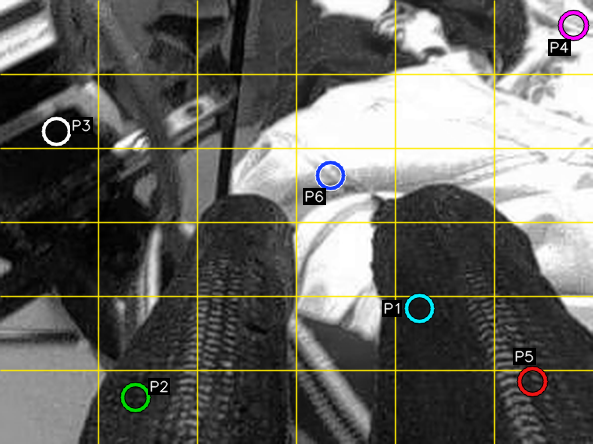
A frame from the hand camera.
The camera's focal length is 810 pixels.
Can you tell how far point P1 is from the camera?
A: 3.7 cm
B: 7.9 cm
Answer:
B
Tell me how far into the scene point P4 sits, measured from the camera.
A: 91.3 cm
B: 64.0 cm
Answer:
A
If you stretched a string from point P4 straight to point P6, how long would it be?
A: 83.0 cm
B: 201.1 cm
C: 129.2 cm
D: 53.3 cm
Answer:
D
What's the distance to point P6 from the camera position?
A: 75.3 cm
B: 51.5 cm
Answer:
B
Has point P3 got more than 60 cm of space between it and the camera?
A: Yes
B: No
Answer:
B
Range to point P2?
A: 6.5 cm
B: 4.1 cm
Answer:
A
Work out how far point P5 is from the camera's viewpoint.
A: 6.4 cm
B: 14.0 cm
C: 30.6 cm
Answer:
A
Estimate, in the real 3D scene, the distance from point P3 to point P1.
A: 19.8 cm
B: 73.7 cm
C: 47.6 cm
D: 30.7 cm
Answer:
A
